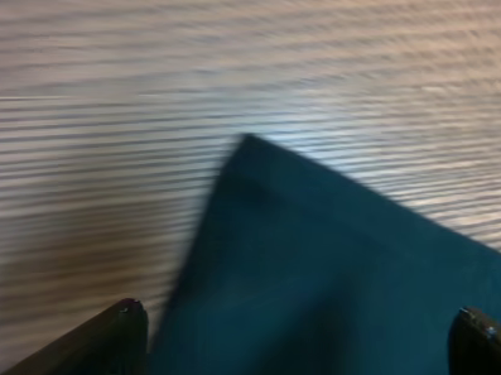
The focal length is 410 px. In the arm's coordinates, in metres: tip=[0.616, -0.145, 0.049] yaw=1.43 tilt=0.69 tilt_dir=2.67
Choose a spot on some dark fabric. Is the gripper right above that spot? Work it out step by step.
Dark fabric: pixel (327, 285)
Going straight down, the gripper lands at: (262, 301)
Error right in the picture ≈ 0.023 m
Error up in the picture ≈ 0.005 m
Picture right, in the arm's axes = (cos(yaw), sin(yaw)) = (cos(1.43), sin(1.43)) = (0.140, 0.990)
Picture up, in the arm's axes = (-sin(yaw), cos(yaw)) = (-0.990, 0.140)
Move = error right * picture right + error up * picture up = 0.023 * (0.140, 0.990) + 0.005 * (-0.990, 0.140) = (-0.002, 0.023) m
New position = tip + move = (0.616, -0.145) + (-0.002, 0.023) = (0.614, -0.122) m
Length of the move = sqrt((-0.002)^2 + 0.023^2) = 0.023 m
Lined up (within 0.02 m)? 0.023 >= 0.02, so no
